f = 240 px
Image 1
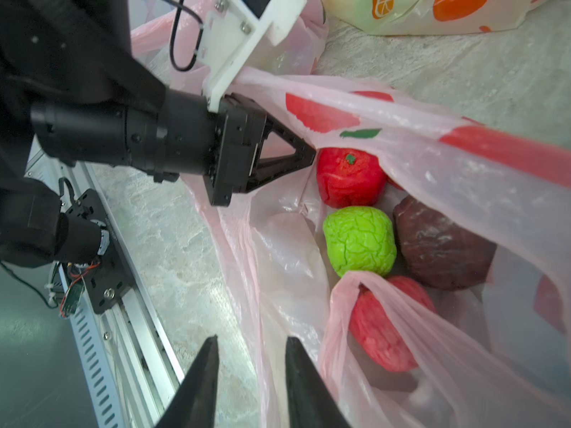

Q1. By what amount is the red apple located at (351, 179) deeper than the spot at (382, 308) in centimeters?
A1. It's 3.9 cm farther away.

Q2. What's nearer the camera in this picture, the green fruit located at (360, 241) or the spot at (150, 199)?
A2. Looks like the green fruit located at (360, 241).

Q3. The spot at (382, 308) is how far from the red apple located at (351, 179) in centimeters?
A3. 10.3 cm

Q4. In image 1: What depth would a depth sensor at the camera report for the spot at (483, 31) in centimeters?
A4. Depth: 29.5 cm.

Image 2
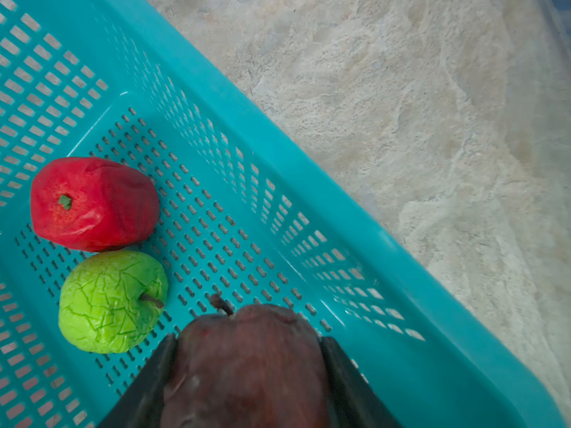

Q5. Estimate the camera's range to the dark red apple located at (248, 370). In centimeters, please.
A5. Close to 6.9 cm.

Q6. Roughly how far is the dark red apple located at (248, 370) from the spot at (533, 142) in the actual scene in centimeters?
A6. It comes to 25.7 cm.

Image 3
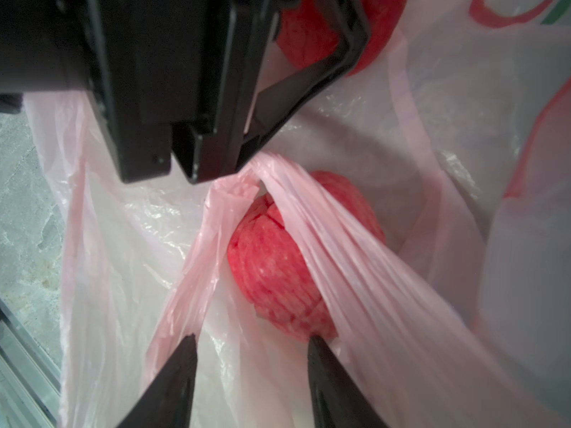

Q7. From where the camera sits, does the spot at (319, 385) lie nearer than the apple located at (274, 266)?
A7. Yes

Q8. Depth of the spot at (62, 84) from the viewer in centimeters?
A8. About 5.5 cm from the camera.

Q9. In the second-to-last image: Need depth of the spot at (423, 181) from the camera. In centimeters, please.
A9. 20.2 cm.

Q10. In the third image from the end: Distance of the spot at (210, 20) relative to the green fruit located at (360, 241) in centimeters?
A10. I'd say 18.3 cm.

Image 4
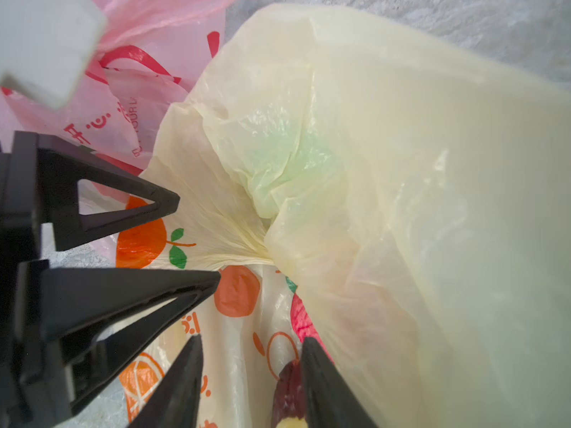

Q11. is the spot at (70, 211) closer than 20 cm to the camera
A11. Yes

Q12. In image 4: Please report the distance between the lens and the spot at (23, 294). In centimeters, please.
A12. Its depth is about 7.2 cm.

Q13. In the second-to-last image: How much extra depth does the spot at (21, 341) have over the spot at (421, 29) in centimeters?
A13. Around 6.5 cm, I think.

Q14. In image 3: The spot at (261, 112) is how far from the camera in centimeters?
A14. Estimated at 9.2 cm.

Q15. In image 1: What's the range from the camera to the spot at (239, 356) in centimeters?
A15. Somewhere near 25.8 cm.

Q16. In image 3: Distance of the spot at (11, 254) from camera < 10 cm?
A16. No

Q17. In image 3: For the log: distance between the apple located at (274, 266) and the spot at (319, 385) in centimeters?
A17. ~4.6 cm

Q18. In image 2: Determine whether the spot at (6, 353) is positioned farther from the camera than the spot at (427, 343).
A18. Yes

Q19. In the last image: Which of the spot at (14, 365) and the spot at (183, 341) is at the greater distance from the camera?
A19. The more distant is the spot at (183, 341).

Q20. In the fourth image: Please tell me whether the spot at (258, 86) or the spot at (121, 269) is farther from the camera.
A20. The spot at (258, 86) lies farther out.

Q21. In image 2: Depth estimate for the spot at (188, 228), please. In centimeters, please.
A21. 20.0 cm or so.

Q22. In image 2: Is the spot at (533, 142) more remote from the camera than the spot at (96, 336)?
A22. Yes

